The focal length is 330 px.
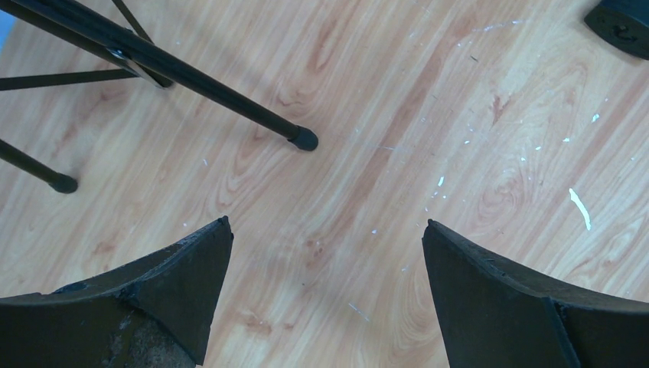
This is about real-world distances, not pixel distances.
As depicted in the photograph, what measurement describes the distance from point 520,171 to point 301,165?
0.600ft

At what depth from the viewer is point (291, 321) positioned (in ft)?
0.981

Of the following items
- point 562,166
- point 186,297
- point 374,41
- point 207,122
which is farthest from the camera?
point 207,122

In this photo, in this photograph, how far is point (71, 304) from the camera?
0.184ft

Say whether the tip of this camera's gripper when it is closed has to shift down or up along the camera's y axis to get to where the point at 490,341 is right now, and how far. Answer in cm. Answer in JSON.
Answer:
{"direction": "down", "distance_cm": 2.4}

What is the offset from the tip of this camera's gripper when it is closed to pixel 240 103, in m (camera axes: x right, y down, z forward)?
(-0.060, -0.075, 0.078)

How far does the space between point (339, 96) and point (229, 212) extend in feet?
0.489

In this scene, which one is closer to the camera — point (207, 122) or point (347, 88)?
point (347, 88)

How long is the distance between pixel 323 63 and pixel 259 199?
0.453ft

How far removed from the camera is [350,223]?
0.954 feet

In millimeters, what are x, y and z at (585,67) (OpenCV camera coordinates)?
(200, -94, 257)

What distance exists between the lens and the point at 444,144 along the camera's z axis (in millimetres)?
277

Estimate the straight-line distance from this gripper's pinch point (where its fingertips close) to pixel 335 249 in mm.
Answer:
148

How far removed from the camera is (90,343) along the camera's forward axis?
0.198 feet

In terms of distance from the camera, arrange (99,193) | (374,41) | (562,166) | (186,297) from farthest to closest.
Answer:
(99,193) > (374,41) > (562,166) > (186,297)

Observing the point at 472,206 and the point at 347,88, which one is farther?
the point at 347,88

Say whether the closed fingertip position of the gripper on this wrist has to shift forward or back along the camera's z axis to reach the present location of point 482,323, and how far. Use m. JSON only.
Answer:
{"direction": "back", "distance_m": 0.058}

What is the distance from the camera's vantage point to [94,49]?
0.241 m

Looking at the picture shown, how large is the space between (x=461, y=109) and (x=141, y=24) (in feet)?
1.080

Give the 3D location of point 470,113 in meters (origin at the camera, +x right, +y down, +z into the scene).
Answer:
(0.116, -0.061, 0.274)

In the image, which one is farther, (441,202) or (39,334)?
(441,202)

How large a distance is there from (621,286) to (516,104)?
159 mm

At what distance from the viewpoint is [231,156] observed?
0.316 metres

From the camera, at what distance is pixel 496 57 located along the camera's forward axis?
0.889 feet

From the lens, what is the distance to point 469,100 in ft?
0.899

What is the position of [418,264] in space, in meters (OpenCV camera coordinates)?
(0.074, 0.065, 0.278)
